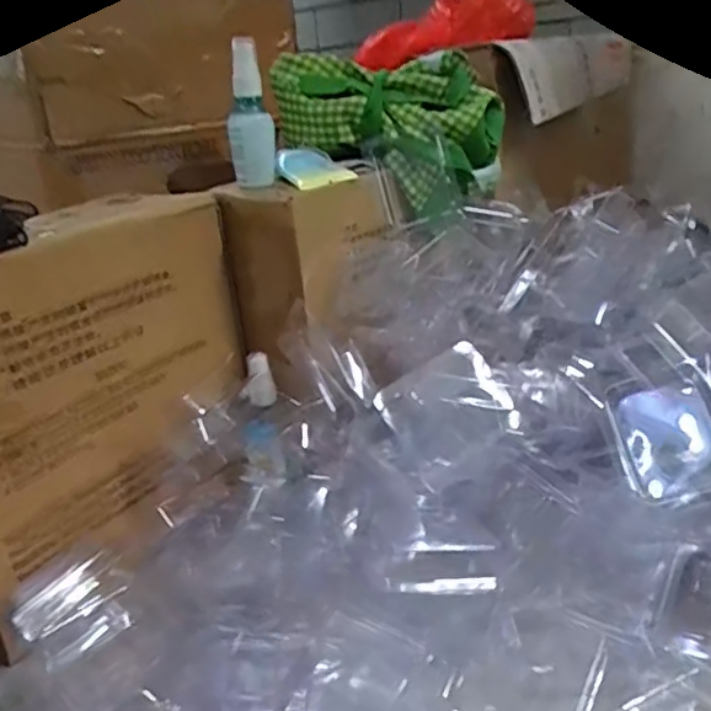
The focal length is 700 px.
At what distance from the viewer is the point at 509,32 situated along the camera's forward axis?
76.6cm

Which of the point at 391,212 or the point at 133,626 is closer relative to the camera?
the point at 133,626

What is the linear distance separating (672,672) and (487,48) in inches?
23.11

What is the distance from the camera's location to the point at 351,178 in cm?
60.9

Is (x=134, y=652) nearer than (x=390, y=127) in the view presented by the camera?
Yes

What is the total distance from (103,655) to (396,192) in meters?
0.456

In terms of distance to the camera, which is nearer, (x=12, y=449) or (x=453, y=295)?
(x=12, y=449)

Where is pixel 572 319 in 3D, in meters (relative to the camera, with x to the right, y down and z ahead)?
(0.182, -0.030, 0.586)

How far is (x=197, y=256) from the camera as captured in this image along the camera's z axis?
59.7 cm

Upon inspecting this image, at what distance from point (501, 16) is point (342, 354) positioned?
1.393 feet

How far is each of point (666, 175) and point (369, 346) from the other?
2.013 feet

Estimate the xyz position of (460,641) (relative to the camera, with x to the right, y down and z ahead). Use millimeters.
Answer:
(68, 185, 450)

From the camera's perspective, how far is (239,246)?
0.626 meters

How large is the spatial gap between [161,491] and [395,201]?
0.335m

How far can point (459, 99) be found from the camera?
654 mm

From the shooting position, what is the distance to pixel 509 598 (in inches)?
18.88

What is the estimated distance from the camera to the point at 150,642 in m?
0.475

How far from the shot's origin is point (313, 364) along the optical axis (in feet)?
1.868

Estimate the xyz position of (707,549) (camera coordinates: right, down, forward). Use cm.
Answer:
(23.1, 12.7, 45.8)

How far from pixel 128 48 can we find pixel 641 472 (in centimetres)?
71.6

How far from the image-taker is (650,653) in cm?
41.9

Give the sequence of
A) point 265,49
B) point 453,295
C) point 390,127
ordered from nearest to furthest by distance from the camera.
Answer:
point 453,295 → point 390,127 → point 265,49

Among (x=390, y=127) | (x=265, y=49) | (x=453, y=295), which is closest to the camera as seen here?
(x=453, y=295)
